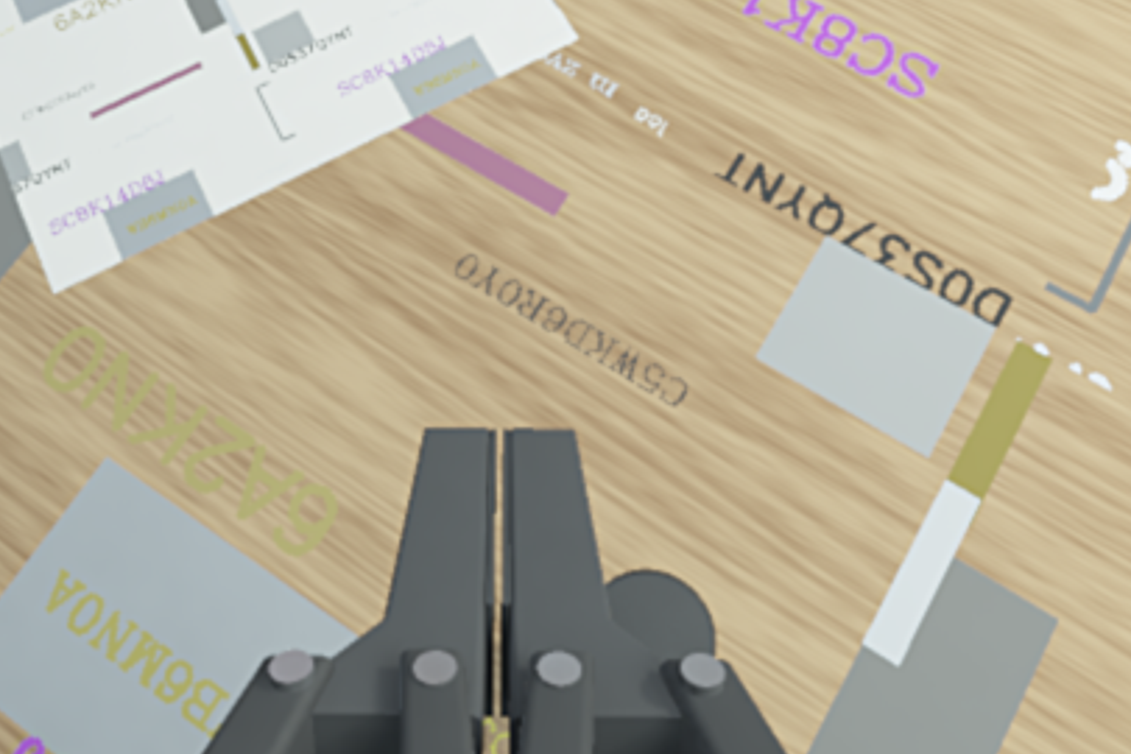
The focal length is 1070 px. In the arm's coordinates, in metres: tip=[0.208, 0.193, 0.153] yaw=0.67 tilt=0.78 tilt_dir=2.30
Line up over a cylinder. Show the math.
Cylinder: pixel (663, 612)
Going straight down, the gripper lands at: (530, 566)
Offset right in the picture ≈ 0.036 m
Offset up in the picture ≈ -0.016 m
Picture right, in the arm's axes = (cos(yaw), sin(yaw)) = (cos(0.67), sin(0.67)) = (0.784, 0.621)
Picture up, in the arm's axes = (-sin(yaw), cos(yaw)) = (-0.621, 0.784)
Move = offset right × picture right + offset up × picture up = 0.036 × (0.784, 0.621) + (-0.016) × (-0.621, 0.784) = (0.038, 0.010) m
Goal = tip + move = (0.208, 0.193) + (0.038, 0.010) = (0.246, 0.203) m
Length of the move = √(0.038² + 0.010²) = 0.039 m
Lined up before moving (within 0.02 m)? 0.039 ≥ 0.02, so no
